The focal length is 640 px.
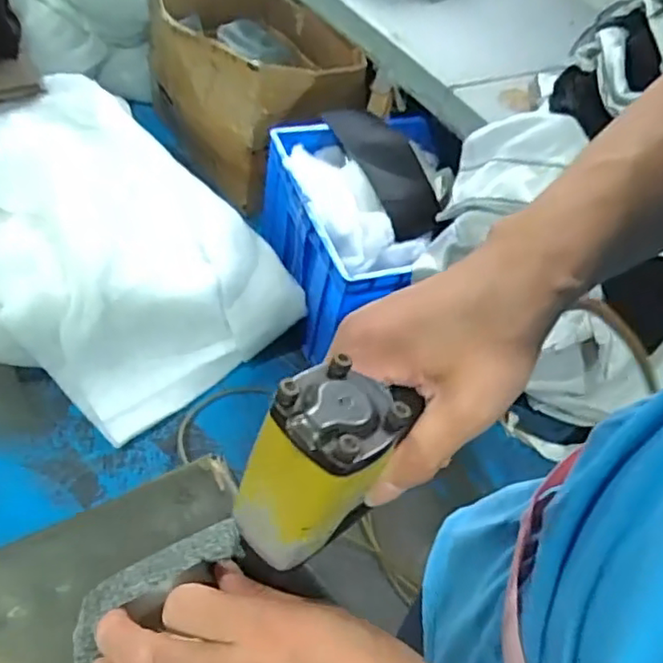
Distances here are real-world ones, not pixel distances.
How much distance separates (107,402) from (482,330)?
47.78 inches

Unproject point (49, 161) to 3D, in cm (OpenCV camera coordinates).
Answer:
(-69.9, -41.5, 158.4)

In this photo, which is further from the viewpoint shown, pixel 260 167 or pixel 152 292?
pixel 260 167

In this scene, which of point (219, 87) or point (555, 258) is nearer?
point (555, 258)

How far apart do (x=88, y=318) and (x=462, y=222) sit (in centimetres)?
78.8

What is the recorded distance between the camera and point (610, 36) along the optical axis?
1325 millimetres

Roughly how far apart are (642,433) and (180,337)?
1.204 meters

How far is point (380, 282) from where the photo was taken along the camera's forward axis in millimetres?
1348

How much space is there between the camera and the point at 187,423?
141.4 centimetres

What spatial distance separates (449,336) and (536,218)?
7.8 cm

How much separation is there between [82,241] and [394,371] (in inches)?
51.41

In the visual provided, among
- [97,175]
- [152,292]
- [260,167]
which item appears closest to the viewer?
[152,292]

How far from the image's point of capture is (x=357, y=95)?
1755 millimetres

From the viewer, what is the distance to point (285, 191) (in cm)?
152.2

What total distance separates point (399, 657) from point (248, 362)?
1.277 m

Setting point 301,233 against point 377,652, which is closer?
point 377,652

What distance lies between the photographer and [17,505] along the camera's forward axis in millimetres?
1242

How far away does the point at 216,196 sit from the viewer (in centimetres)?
164.9

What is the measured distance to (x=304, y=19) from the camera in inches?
78.52

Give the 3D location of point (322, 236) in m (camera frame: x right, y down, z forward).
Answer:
(-0.023, -0.195, 1.389)

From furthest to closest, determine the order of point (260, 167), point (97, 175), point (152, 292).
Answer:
point (260, 167) → point (97, 175) → point (152, 292)

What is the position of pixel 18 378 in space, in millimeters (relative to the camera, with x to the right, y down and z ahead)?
(-714, 107, 1394)

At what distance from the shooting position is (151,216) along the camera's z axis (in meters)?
1.531
